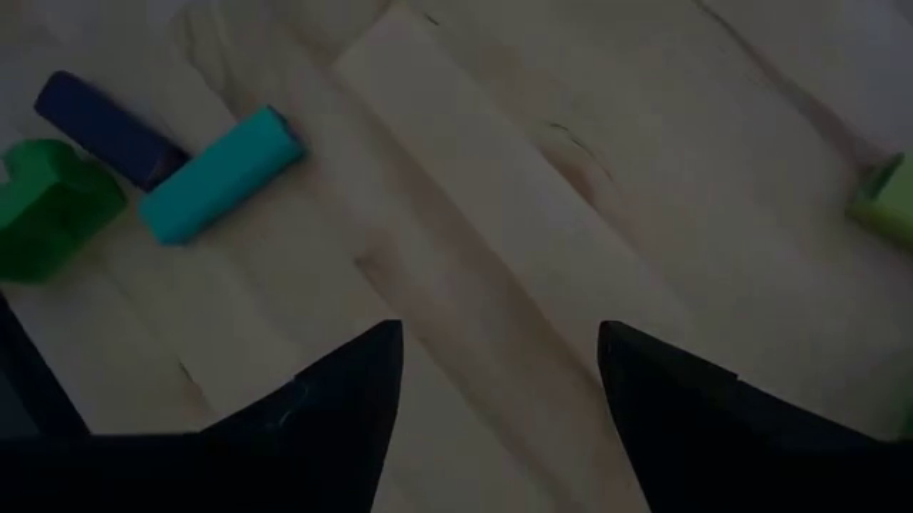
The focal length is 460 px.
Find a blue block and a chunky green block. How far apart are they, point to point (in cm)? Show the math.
Blue block: at (258, 148), depth ≈ 20.0 cm
Chunky green block: at (62, 197), depth ≈ 20.0 cm
Gap across the image ≈ 8.9 cm
Depth gap = 20.0 − 20.0 = 0.0 cm
Straight-line distance = √(gap across the image² + depth gap²) = √(8.9² + 0.0²) = 8.9 cm
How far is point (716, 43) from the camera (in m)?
0.19
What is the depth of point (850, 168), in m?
0.18
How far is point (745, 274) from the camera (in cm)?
18.1
